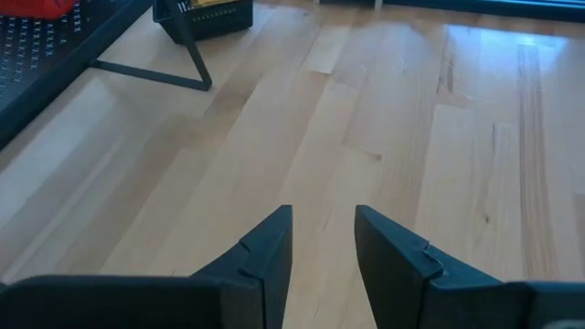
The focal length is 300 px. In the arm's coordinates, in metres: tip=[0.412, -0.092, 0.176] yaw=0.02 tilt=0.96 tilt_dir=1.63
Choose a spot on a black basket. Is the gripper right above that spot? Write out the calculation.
Black basket: pixel (214, 19)
Going straight down, the gripper lands at: (319, 307)
Offset right in the image ≈ -0.142 m
Offset up in the image ≈ 0.400 m
Image right, in the arm's axes = (cos(yaw), sin(yaw)) = (cos(0.02), sin(0.02)) = (1.000, 0.020)
Image up, in the arm's axes = (-sin(yaw), cos(yaw)) = (-0.020, 1.000)
Move = offset right × image right + offset up × image up = -0.142 × (1.000, 0.020) + 0.400 × (-0.020, 1.000) = (-0.150, 0.397) m
Target = tip + move = (0.412, -0.092) + (-0.150, 0.397) = (0.262, 0.305) m
Length of the move = √((-0.150)² + 0.397²) = 0.424 m
Lined up (within 0.02 m)? 0.424 ≥ 0.02, so no
